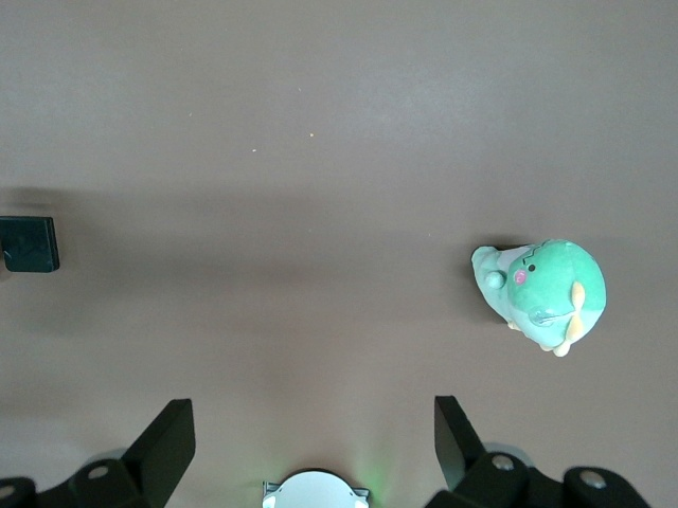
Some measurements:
1. Looking at the image, is the plush situated on the gripper's left or right?
right
2. From the tips of the fingers, how far forward along the approach axis is the plush? [cm] Leave out the unit.
27.9
